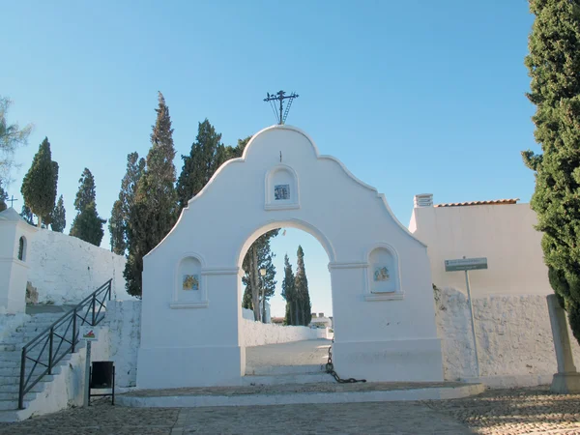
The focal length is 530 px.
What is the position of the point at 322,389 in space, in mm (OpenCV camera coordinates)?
(664, 3517, 10781)

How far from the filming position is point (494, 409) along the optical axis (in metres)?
8.91

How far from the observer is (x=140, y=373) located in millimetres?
12359

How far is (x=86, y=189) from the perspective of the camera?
34750mm

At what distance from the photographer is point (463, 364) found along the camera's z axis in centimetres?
1253

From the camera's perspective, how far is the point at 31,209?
22328 millimetres

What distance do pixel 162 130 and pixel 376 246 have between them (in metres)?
10.00

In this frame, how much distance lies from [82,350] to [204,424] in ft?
15.4

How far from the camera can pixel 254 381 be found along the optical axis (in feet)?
39.3

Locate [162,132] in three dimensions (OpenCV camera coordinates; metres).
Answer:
(-4.60, -3.06, 19.03)

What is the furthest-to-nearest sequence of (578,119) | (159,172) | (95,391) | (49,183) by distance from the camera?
(49,183) → (159,172) → (95,391) → (578,119)

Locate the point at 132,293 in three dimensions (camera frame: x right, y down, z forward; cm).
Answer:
(-510, 246, 1706)

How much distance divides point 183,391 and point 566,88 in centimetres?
965

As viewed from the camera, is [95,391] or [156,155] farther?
[156,155]

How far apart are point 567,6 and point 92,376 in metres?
11.8

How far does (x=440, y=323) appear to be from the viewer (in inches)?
503

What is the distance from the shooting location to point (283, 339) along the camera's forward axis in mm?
27250

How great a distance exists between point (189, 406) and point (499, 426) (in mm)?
5583

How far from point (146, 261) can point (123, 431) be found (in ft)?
19.2

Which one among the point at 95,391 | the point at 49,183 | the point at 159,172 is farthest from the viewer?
the point at 49,183

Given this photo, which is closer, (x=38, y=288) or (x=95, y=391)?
(x=95, y=391)

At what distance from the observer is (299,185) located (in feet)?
43.3

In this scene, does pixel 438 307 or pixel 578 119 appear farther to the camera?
pixel 438 307
